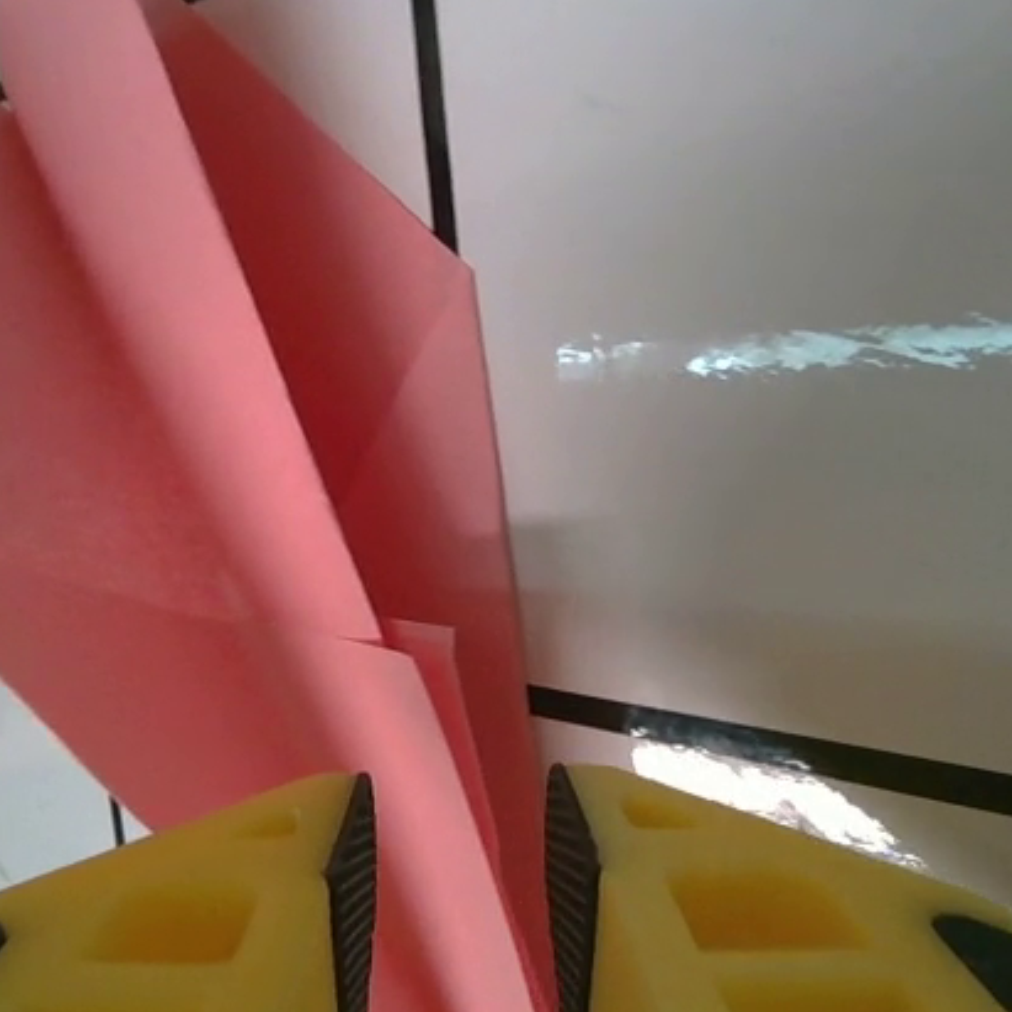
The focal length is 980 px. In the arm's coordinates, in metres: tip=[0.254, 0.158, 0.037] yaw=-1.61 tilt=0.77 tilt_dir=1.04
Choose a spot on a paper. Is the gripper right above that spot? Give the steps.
Paper: pixel (176, 432)
Spot straight below the gripper: (614, 729)
Error right in the picture ≈ -0.061 m
Error up in the picture ≈ 0.034 m
Picture right, in the arm's axes = (cos(yaw), sin(yaw)) = (cos(-1.61), sin(-1.61)) = (-0.039, -0.999)
Picture up, in the arm's axes = (-sin(yaw), cos(yaw)) = (0.999, -0.039)
Move = error right * picture right + error up * picture up = -0.061 * (-0.039, -0.999) + 0.034 * (0.999, -0.039) = (0.036, 0.060) m
Target = tip + move = (0.254, 0.158) + (0.036, 0.060) = (0.290, 0.218) m
Distance to move = sqrt(0.036^2 + 0.060^2) = 0.070 m
Lined up (within 0.02 m)? 0.070 >= 0.02, so no
